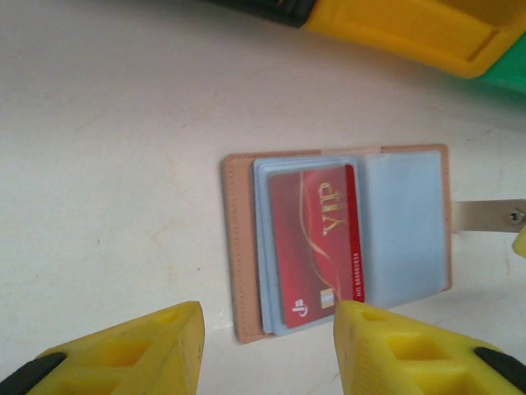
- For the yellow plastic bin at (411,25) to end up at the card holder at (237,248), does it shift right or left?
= left
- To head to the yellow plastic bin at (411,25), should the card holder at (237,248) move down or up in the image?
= up
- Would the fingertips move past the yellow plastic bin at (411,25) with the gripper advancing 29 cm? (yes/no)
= Yes.
